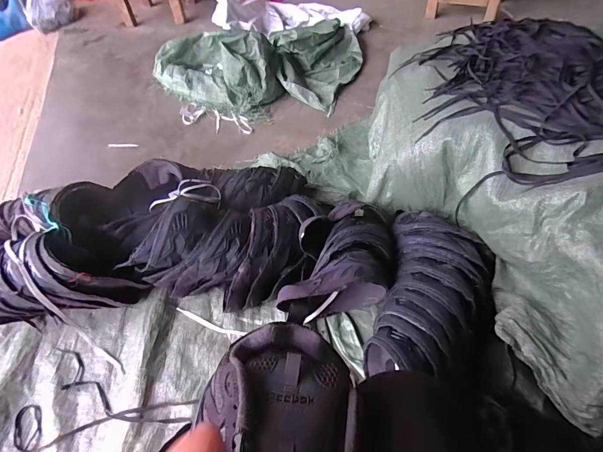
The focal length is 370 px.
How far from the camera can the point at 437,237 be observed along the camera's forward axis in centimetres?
75.3

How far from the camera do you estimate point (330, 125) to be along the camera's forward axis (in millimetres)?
1199

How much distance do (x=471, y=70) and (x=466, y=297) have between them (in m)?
0.463

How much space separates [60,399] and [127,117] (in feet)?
3.270

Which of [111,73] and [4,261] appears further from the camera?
[111,73]

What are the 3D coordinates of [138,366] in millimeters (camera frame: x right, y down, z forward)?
(-336, 289, 755)

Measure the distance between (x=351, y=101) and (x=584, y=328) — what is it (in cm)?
101.3

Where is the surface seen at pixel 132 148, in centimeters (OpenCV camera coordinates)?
(-57.4, -26.5, 124.9)

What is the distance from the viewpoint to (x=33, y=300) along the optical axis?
0.726 m

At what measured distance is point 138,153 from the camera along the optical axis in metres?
1.237

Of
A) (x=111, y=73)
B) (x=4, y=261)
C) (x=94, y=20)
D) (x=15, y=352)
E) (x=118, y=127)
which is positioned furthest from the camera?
(x=94, y=20)

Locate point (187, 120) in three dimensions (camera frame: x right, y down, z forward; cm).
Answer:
(-41.1, -37.9, 132.6)

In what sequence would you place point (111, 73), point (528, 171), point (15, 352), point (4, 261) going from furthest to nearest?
point (111, 73) → point (15, 352) → point (4, 261) → point (528, 171)

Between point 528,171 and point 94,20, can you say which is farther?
point 94,20

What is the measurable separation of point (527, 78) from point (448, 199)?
269mm

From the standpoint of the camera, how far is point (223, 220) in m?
0.744

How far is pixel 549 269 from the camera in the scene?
60.1 centimetres

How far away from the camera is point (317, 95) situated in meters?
1.325

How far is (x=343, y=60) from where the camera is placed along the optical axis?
1457 millimetres

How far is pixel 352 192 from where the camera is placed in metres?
0.997

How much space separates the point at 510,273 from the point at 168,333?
0.726 metres

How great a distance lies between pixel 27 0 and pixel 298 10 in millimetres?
1509

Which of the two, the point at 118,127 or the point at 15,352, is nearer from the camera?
the point at 15,352
